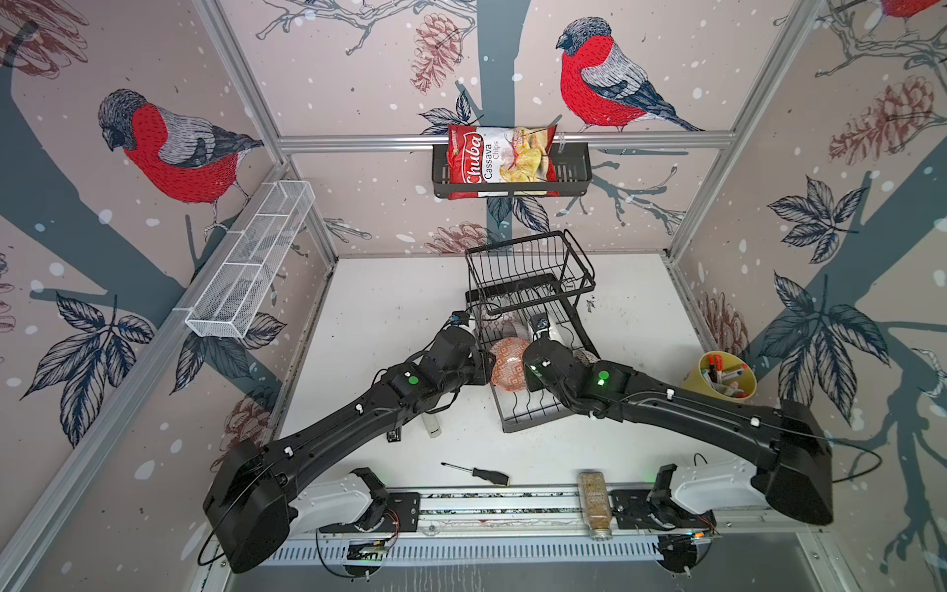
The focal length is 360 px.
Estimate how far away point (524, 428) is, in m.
0.84
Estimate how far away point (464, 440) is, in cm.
84.9
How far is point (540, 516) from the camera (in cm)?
75.0
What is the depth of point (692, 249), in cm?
117.7
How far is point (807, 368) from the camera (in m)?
0.75
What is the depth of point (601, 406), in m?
0.53
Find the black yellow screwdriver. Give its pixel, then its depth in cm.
(501, 479), 77.4 cm
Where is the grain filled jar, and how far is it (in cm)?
(594, 504), 71.3 cm
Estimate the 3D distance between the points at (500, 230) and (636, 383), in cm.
77.8
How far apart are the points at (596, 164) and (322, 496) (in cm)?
100.2
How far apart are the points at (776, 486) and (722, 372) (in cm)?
46.5
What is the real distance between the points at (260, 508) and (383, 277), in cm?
89.9
